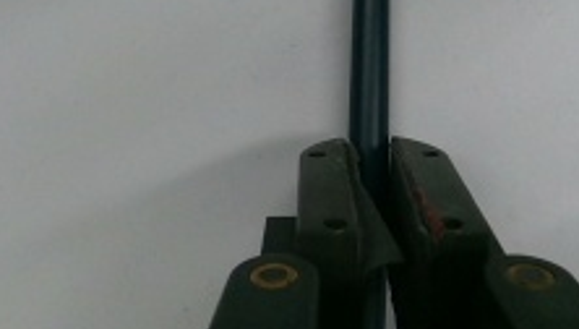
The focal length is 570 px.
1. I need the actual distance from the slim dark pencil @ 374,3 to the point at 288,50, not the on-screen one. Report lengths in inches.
About 0.7 inches.
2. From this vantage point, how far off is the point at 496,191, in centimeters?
About 10.7 centimeters.
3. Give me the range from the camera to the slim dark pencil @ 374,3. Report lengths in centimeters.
About 10.4 centimeters.
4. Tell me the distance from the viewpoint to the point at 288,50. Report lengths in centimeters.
About 10.8 centimeters.
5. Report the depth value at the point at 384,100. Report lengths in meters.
About 0.103 meters.
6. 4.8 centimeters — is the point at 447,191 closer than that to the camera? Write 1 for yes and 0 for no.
0
